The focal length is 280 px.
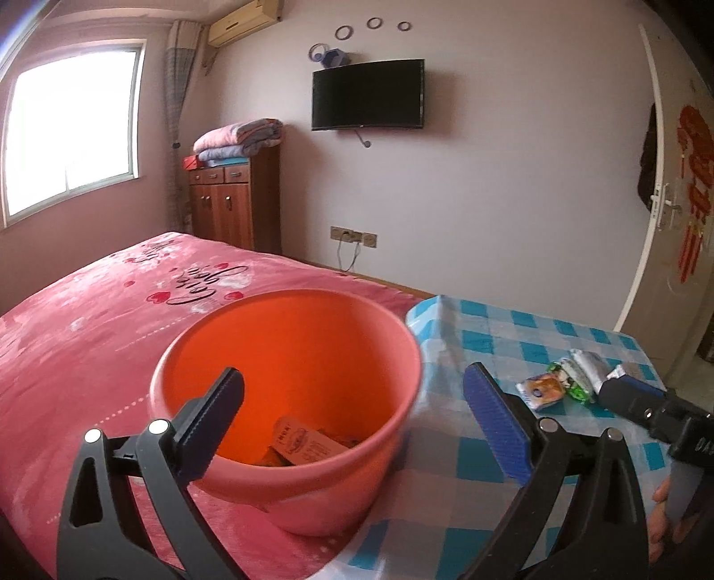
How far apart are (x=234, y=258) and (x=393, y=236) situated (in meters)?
1.006

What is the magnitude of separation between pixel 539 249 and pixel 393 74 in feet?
4.151

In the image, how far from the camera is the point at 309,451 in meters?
0.248

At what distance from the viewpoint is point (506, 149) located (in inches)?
45.14

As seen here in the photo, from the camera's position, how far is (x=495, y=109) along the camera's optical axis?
1074mm

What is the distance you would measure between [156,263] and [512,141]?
1.822 meters

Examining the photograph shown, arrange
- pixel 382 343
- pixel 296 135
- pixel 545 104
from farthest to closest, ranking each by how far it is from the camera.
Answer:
pixel 296 135 → pixel 545 104 → pixel 382 343

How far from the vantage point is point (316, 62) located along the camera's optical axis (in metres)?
1.385

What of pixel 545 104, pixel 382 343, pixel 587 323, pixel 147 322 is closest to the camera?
pixel 382 343

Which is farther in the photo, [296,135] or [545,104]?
[296,135]

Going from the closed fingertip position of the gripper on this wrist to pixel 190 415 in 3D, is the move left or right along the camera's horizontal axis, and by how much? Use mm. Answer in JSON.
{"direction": "left", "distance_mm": 53}

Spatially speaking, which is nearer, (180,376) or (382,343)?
(180,376)

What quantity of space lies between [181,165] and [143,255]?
158.0 centimetres

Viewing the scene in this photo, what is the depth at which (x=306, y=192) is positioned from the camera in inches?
71.39

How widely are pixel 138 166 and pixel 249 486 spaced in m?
2.712

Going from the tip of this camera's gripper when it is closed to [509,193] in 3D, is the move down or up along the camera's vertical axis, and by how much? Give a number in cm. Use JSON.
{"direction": "up", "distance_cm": 56.5}

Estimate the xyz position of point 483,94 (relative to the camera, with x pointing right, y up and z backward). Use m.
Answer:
(0.691, 1.054, -1.062)

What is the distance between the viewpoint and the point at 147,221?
6.321ft

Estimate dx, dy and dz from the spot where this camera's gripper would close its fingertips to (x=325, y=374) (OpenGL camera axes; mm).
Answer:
(-33, -62, -179)

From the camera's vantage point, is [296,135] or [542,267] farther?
[296,135]

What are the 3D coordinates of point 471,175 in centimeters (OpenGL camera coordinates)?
(64.4, 63.7, -130.6)

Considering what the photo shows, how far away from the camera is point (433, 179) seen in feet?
4.644

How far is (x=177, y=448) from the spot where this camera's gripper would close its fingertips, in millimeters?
90

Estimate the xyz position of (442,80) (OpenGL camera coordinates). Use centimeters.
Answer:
(49.1, 116.1, -112.1)

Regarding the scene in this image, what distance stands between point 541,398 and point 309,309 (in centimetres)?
33.3

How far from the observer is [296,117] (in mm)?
1610

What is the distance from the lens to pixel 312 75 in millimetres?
1430
